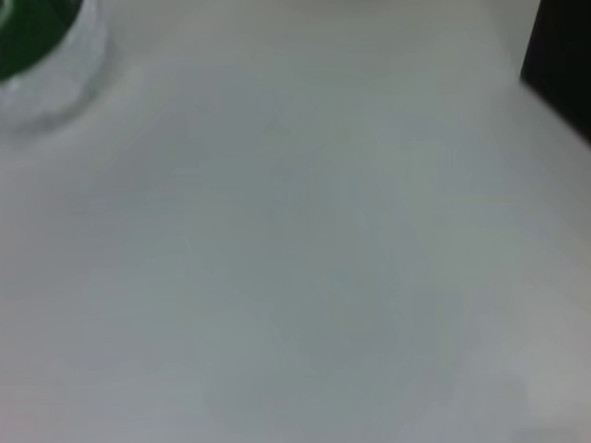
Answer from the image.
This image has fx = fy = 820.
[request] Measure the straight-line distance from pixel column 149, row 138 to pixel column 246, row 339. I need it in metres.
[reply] ~0.067 m
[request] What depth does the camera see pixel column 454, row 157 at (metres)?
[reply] ~0.234 m
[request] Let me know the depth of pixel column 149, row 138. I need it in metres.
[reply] ~0.247 m
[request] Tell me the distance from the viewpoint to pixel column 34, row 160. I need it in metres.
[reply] ~0.248 m
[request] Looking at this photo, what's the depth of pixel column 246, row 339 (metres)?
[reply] ~0.224 m
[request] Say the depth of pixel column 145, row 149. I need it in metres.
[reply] ~0.246 m
